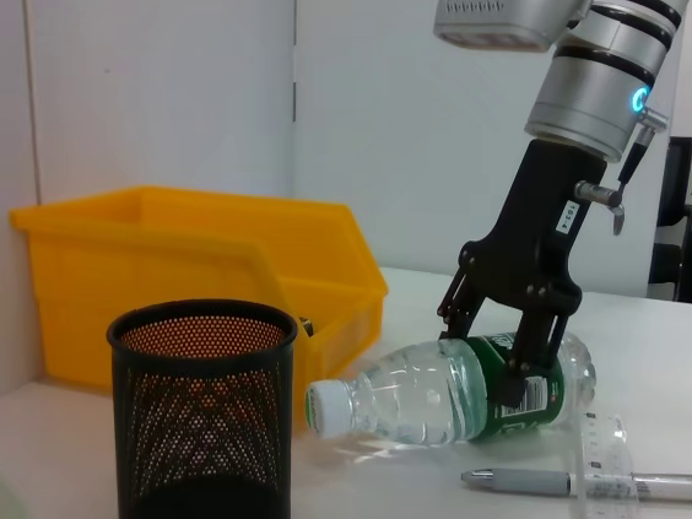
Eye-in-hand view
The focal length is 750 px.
The camera sees the spot at pixel [257, 231] at a depth of 569 mm.
From where the picture was taken, the spot at pixel [111, 88] is about 570 mm away.
The depth offset of the spot at pixel [415, 53] relative to the spot at pixel [59, 466] is 399 mm.
The camera sees the spot at pixel [326, 238] at a depth of 550 mm.
In the real scene, the spot at pixel [326, 238] and the spot at pixel [342, 198] are separated by 324 mm, point to point.
